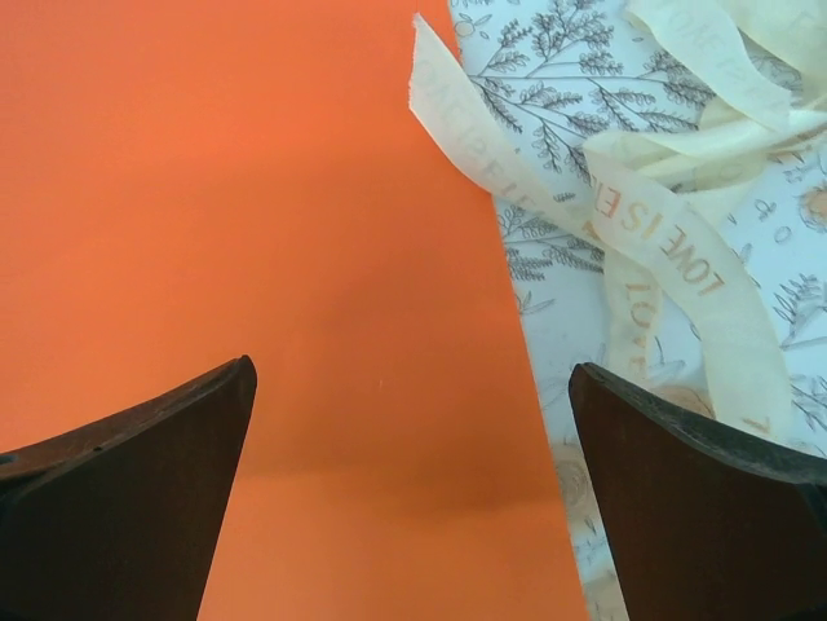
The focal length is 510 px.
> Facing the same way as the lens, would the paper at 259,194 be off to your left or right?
Left.
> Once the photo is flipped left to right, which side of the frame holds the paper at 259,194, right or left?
Right.
